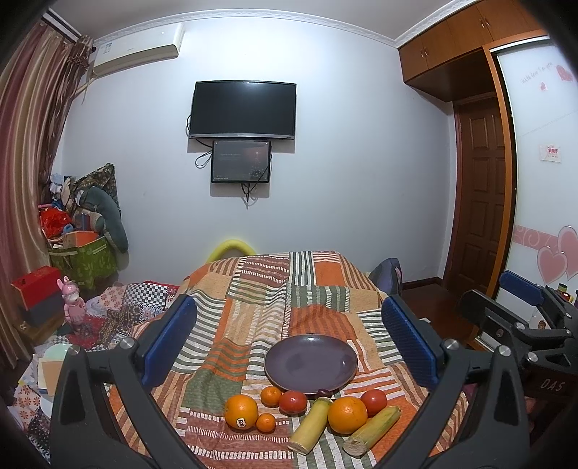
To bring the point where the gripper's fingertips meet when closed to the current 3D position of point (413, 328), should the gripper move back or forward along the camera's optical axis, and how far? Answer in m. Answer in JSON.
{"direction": "back", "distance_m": 0.046}

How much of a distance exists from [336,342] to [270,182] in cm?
124.5

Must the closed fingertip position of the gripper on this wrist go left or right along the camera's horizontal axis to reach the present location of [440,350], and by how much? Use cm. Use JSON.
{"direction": "right", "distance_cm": 6.0}

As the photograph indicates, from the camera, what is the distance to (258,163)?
140.6 centimetres

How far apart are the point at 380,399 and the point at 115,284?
6.370ft

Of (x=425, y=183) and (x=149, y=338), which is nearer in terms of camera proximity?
(x=149, y=338)

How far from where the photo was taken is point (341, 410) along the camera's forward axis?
242mm

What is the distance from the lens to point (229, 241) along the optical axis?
1.53 m

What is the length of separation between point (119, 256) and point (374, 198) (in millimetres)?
2140

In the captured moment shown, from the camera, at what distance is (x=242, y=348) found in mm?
464

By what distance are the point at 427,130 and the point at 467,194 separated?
2.428 ft

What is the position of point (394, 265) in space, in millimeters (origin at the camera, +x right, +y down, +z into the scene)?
(823, 261, 1601)

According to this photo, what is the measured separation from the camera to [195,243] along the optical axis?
1511 millimetres

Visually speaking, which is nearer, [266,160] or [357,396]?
[357,396]

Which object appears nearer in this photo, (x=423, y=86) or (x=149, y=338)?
(x=149, y=338)

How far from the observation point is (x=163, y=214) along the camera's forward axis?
4.648ft

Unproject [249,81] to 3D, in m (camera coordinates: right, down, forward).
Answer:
(-0.284, -1.055, 1.270)

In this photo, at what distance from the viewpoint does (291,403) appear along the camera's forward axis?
279 mm

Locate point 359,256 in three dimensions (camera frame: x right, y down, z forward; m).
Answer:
(0.588, 0.199, 1.793)

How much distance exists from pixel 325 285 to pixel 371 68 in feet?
6.13

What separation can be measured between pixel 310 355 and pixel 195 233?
4.287 feet

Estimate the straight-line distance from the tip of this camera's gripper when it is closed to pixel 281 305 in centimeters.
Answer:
52.8

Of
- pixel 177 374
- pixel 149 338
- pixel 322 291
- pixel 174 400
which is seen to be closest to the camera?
pixel 149 338

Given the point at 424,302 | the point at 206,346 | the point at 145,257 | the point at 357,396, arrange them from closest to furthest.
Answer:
the point at 357,396 → the point at 206,346 → the point at 145,257 → the point at 424,302

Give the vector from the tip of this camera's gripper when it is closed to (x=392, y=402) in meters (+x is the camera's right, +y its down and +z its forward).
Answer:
(0.187, 0.277, 0.154)

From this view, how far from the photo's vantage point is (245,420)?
23.4cm

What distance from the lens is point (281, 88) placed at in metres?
1.32
